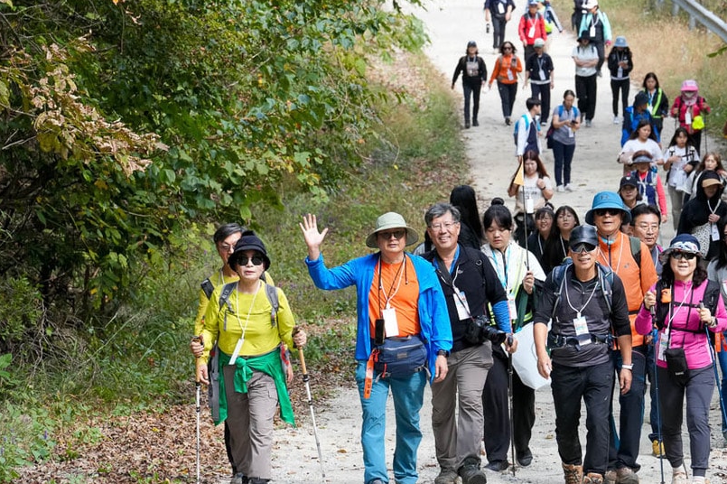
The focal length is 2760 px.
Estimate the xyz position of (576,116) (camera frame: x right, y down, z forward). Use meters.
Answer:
(3.19, -1.87, 41.21)

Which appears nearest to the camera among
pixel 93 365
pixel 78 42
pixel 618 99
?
pixel 78 42

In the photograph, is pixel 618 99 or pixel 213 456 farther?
pixel 618 99

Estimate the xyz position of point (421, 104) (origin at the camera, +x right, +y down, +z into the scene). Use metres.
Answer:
(1.15, -2.75, 55.04)

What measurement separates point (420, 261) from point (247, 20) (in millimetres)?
8103

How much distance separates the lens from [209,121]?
24.5 meters

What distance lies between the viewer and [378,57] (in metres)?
57.7

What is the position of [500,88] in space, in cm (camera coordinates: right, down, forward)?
(254, -285, 5091)

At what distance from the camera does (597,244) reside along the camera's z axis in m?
18.0

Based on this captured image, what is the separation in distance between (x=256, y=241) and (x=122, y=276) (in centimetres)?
951

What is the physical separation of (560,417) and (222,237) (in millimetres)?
2590

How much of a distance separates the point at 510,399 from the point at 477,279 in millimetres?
3161

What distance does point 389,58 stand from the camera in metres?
40.9

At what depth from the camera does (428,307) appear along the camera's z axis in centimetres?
1789

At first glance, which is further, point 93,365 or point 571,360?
point 93,365

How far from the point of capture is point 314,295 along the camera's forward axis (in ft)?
112

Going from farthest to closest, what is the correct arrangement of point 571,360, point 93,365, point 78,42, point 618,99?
point 618,99 → point 93,365 → point 78,42 → point 571,360

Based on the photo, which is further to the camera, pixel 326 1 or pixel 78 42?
pixel 326 1

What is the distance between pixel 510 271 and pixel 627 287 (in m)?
0.85

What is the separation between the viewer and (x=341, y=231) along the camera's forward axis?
4077 centimetres

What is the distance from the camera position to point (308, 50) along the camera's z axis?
29969mm

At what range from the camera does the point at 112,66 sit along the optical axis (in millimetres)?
23820

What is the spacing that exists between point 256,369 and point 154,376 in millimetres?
7927
